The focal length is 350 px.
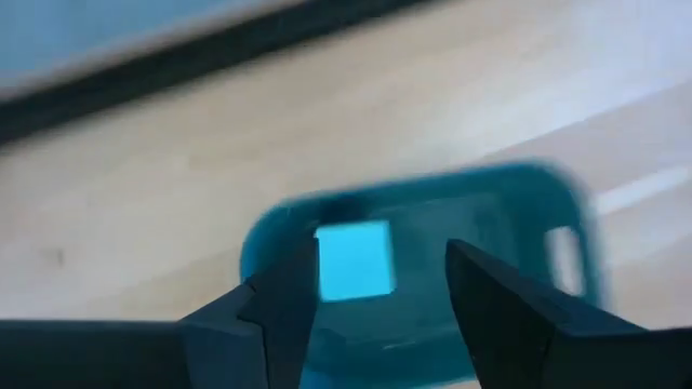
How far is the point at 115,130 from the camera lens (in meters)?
0.215

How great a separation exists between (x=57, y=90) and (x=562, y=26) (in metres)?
0.346

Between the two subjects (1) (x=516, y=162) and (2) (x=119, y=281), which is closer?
(2) (x=119, y=281)

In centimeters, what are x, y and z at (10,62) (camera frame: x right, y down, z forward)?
(-22.9, -9.2, 23.4)

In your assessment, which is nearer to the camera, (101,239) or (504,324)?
(504,324)

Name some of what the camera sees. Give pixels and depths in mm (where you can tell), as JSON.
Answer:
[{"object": "blue tray", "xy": [541, 205]}, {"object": "pale teal block", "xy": [355, 259], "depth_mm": 164}]

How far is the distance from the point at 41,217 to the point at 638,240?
380 mm

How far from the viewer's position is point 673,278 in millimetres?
235

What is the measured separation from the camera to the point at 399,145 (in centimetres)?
24.2

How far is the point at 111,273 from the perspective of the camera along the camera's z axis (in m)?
0.204

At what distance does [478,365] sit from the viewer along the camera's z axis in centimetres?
8.2

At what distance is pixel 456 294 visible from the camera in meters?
0.093

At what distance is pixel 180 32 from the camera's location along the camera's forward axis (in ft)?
0.802

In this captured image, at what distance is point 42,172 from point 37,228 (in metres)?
0.033

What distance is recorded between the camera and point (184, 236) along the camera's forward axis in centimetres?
21.3

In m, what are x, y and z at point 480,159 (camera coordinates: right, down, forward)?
(0.091, -0.027, 0.243)

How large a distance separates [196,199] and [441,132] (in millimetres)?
169
